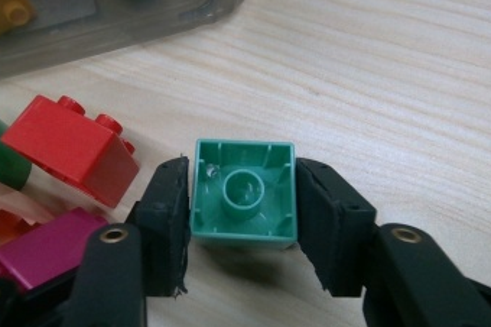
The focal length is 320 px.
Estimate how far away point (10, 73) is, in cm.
13.7
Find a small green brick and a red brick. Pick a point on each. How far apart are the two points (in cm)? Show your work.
Small green brick: pixel (243, 196), depth ≈ 9.3 cm
Red brick: pixel (68, 143), depth ≈ 9.6 cm
Difference in the image plane ≈ 5.5 cm
Depth difference = 9.6 − 9.3 = 0.3 cm
Total distance = √(difference in the image plane² + depth difference²) = √(5.5² + 0.3²) = 5.5 cm
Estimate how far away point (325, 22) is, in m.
0.152
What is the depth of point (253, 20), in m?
0.154
